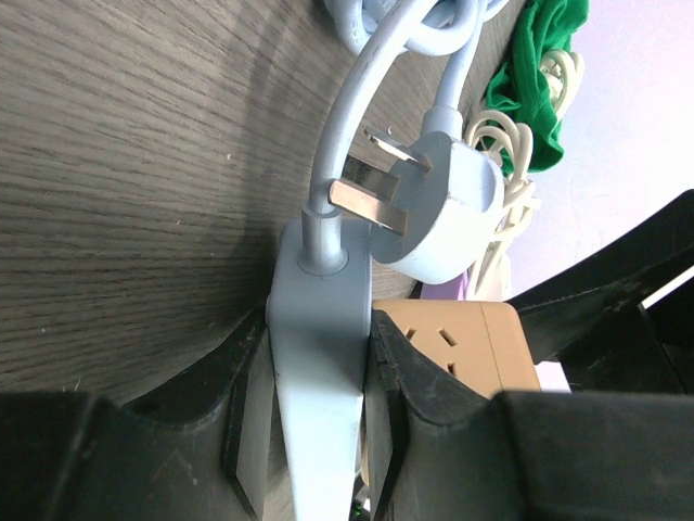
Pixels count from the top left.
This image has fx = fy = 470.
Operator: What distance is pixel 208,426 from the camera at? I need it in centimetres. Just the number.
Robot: 6.1
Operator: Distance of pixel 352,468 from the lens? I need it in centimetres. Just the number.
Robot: 16.2
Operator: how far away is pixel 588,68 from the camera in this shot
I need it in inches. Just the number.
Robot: 25.7
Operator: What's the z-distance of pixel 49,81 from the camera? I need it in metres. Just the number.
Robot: 0.069
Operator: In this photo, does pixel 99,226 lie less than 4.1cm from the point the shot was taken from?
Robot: Nope
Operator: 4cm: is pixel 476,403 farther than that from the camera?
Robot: Yep
